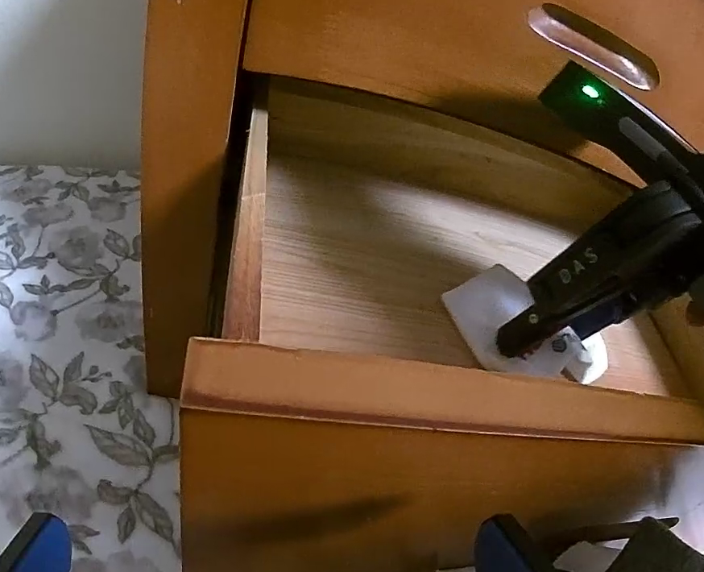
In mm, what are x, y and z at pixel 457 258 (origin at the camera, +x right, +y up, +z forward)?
(73, 21, 339)

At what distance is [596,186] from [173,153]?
372mm

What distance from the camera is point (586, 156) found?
284 millimetres

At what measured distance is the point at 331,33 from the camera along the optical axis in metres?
0.227

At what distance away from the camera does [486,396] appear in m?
0.112

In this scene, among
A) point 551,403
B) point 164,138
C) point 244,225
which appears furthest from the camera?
point 164,138

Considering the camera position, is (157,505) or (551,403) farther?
(157,505)

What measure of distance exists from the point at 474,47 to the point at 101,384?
372 mm

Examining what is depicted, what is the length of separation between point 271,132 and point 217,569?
308mm

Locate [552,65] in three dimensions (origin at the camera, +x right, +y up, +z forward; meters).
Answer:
(0.116, 0.127, 0.245)

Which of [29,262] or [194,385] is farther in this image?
[29,262]

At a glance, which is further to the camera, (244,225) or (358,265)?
(358,265)

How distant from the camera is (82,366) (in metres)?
0.378

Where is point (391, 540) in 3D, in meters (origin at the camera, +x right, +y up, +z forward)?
(0.016, -0.083, 0.148)

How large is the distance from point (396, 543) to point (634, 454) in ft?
0.278

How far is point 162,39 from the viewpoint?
8.20 inches

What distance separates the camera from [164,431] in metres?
0.357

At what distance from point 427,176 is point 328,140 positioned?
0.088 meters

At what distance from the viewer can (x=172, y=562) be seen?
0.283 m

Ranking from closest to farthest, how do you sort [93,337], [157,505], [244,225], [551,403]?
[551,403]
[244,225]
[157,505]
[93,337]

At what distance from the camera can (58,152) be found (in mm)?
605

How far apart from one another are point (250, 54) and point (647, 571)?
0.270 m

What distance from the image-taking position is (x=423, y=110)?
14.83 inches
